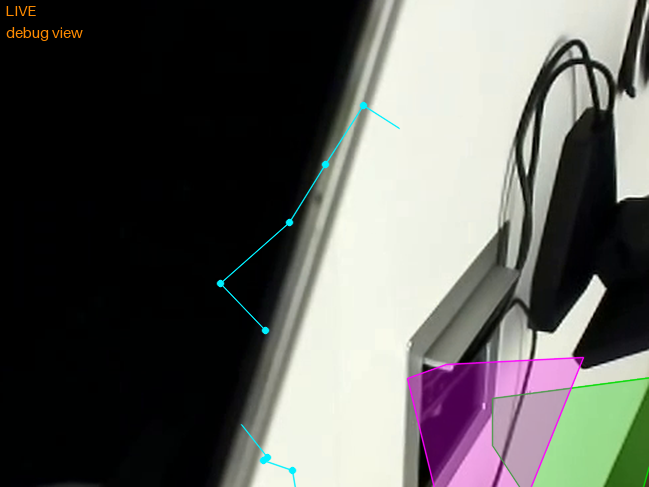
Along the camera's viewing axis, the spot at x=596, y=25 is 751 millimetres out.
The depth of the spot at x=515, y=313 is 728 millimetres.
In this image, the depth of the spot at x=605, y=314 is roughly 765 millimetres.
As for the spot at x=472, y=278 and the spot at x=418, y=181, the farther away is the spot at x=472, y=278.
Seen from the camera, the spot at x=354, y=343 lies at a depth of 474 millimetres.
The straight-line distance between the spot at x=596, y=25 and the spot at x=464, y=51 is 274 millimetres.
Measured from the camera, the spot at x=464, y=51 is 517 millimetres away.
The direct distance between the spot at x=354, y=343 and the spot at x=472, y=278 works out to 166 millimetres.
